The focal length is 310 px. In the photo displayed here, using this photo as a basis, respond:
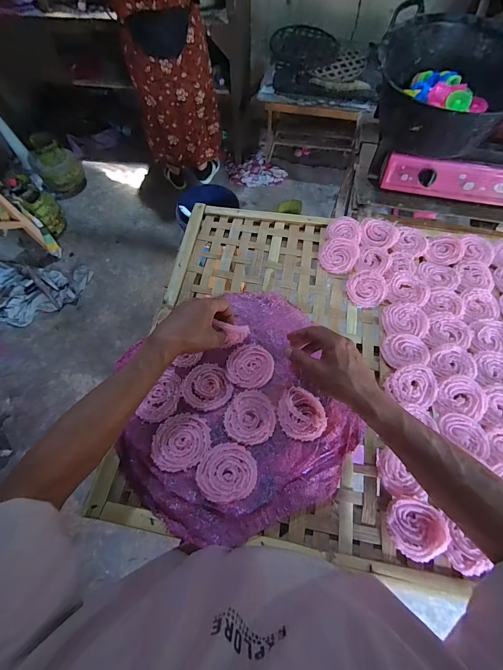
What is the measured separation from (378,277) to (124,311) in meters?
1.34

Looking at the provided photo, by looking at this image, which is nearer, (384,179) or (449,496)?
(449,496)

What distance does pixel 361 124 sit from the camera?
1.10 m

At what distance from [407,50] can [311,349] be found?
94.9cm

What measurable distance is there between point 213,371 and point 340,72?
1642mm

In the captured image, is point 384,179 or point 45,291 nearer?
point 384,179

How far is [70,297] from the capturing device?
156.4 centimetres

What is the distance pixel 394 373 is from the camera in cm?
49.7

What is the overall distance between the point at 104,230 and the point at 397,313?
1.70 m

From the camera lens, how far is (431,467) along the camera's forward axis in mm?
342

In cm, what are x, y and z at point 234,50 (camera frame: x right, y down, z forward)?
(-7.7, -130.6, 140.9)

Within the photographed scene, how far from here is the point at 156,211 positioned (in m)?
1.81

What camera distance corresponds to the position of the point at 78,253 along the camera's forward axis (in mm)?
1689

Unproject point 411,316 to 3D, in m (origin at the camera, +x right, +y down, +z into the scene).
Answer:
(0.283, -0.032, 0.545)

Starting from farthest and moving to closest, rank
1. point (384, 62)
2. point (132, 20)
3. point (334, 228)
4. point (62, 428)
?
point (132, 20)
point (384, 62)
point (334, 228)
point (62, 428)

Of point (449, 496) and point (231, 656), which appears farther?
point (449, 496)

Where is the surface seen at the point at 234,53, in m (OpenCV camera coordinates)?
(-0.078, -1.303, 1.425)

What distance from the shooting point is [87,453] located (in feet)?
1.15

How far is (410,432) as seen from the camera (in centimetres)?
34.4

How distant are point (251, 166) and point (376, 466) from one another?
187.5 cm

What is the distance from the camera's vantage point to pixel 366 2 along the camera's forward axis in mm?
1461

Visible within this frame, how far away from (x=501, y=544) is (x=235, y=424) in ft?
1.04

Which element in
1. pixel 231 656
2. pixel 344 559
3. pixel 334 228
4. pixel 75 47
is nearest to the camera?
pixel 231 656
